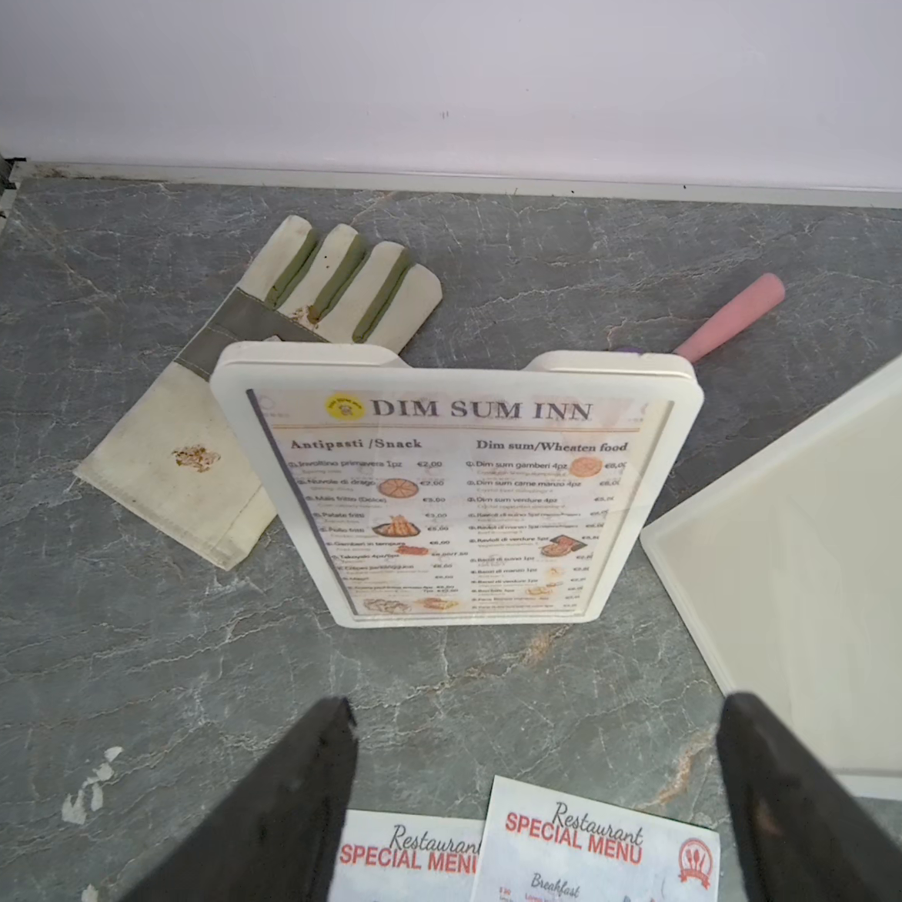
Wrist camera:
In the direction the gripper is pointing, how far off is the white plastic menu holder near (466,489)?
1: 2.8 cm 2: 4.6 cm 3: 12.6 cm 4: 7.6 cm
3
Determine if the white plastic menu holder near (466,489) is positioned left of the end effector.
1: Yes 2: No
1
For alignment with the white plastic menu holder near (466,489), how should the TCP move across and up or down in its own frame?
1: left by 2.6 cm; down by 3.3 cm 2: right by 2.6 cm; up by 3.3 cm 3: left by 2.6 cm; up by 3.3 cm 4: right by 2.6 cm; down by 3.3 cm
1
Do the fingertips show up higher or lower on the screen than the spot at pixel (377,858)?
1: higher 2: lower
1
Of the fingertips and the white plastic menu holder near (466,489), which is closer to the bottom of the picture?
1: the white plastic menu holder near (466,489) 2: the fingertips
2
